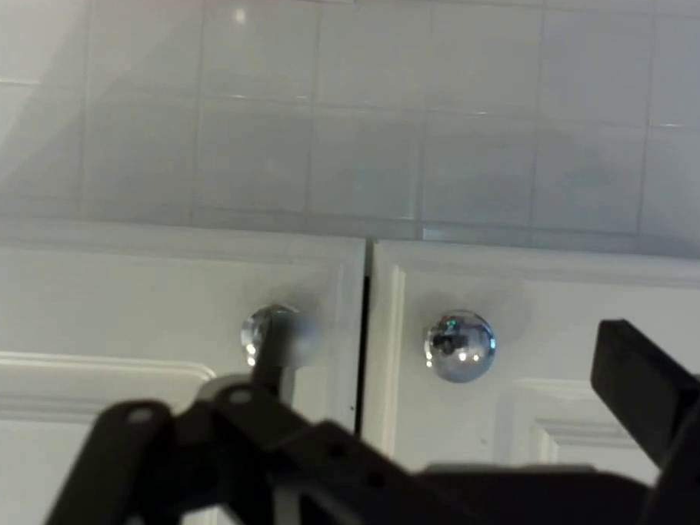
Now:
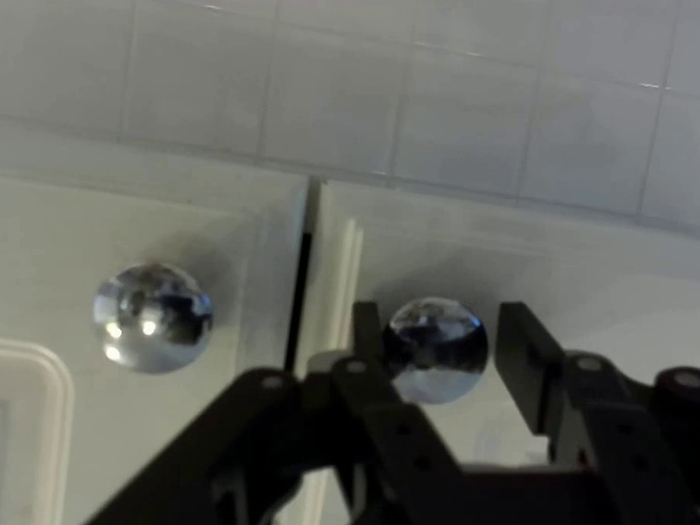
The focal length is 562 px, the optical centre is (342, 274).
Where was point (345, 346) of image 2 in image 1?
[398, 349]
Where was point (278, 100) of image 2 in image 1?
[319, 166]
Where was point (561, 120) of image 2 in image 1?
[561, 159]
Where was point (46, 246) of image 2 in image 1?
[200, 299]
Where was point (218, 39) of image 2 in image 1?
[267, 122]
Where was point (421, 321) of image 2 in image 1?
[449, 328]
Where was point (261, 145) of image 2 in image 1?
[308, 204]
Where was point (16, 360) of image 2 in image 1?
[184, 374]
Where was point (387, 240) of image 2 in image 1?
[419, 277]
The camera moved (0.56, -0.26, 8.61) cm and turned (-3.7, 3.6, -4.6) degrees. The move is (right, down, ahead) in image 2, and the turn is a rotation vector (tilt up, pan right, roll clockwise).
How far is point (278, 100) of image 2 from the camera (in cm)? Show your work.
In image 1: (319, 166)
Lens distortion: small
Corrected for the turn = (319, 166) rotated by (3.7, -3.6, 4.6) degrees = (293, 124)
Shift in y = 124 - 100 = 24 px
Pixels from centre = 124 - 274 = -150 px
Depth = (focal length · move down - pixels from centre · move ahead) / shift = (562 · (-0.26) - (-150) · 8.61) / 24 = (-146.12 - (-1291.5)) / 24 = 1145.38 / 24 = 47.7 cm
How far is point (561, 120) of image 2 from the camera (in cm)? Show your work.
In image 1: (561, 159)
Lens distortion: small
Corrected for the turn = (561, 159) rotated by (3.7, -3.6, 4.6) degrees = (534, 140)
Shift in x = 534 - 561 = -27 px
Pixels from centre = 534 - 342 = 192 px
Depth = (focal length · move right - pixels from centre · move ahead) / shift = (562 · 0.56 - 192 · 8.61) / (-27) = (314.72 - 1653.12) / (-27) = -1338.4 / (-27) = 49.6 cm
